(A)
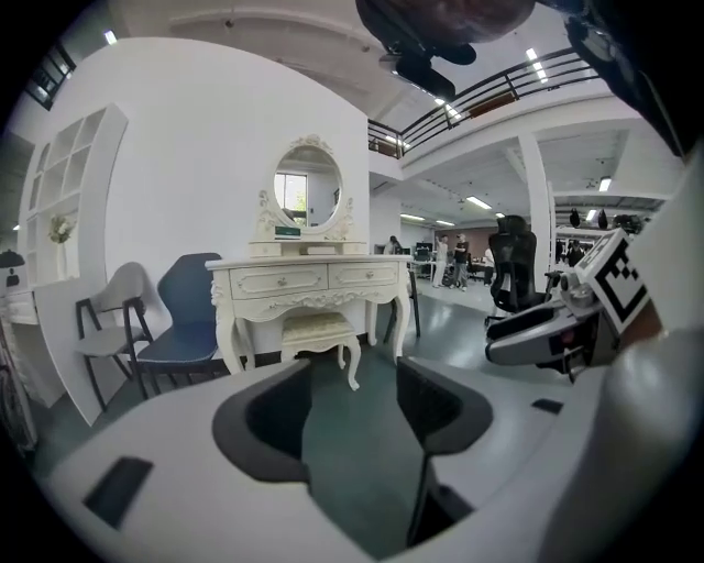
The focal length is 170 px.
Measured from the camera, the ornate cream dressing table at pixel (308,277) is 63.6 centimeters away.
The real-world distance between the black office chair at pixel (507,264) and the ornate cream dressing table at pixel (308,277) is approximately 152.4 centimeters.
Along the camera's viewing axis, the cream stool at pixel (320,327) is 71.1 centimeters out.
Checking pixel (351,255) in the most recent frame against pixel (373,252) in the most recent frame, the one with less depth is pixel (351,255) in the most recent frame.
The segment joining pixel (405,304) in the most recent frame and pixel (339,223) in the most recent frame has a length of 63.0 centimeters.
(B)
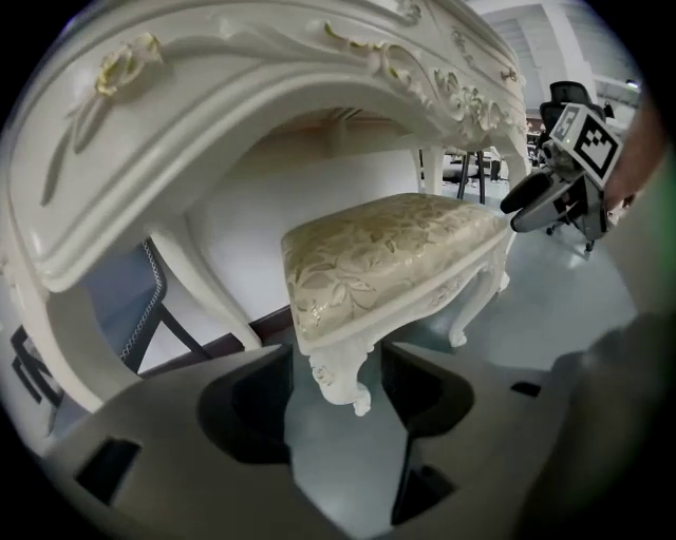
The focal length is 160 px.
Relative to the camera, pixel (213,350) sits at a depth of 41.8 centimeters.
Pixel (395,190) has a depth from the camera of 49.8 centimeters.
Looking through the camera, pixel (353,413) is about 27.0 centimeters away.
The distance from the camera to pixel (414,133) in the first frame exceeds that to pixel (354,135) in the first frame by 147.3 centimeters.
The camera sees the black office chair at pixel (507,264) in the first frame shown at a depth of 107.6 centimeters.
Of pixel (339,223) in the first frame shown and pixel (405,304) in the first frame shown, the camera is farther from pixel (339,223) in the first frame shown.
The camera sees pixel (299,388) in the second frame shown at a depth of 33.3 centimeters.
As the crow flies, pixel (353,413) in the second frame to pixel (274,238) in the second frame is 46.0 centimeters.
